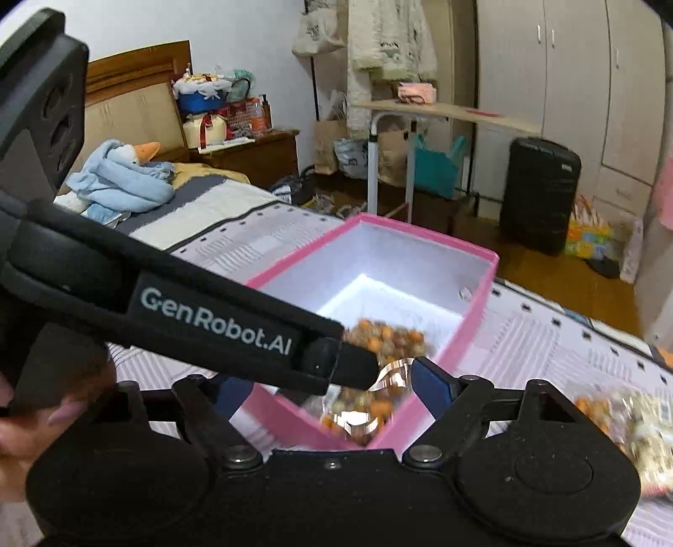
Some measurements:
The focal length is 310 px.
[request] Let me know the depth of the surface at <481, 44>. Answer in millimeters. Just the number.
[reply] 1004
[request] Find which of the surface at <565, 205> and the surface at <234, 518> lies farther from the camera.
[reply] surface at <565, 205>
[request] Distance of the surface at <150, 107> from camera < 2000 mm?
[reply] yes
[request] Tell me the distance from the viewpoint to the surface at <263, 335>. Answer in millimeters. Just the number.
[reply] 75
